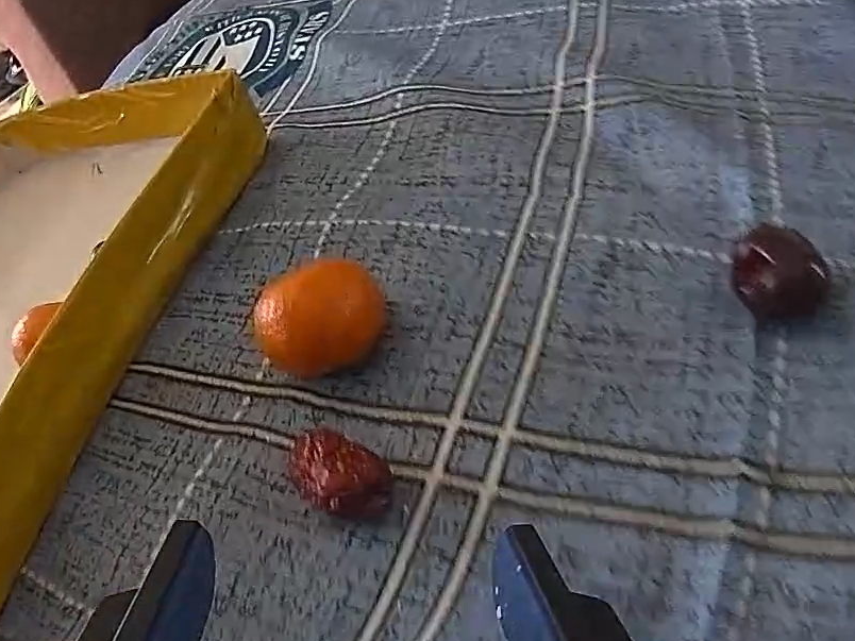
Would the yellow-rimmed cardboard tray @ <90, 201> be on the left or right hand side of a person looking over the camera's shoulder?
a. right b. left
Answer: b
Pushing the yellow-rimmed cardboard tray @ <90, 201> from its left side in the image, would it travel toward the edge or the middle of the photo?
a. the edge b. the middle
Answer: b
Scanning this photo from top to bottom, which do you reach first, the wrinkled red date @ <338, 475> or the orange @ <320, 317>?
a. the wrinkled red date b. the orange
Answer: b
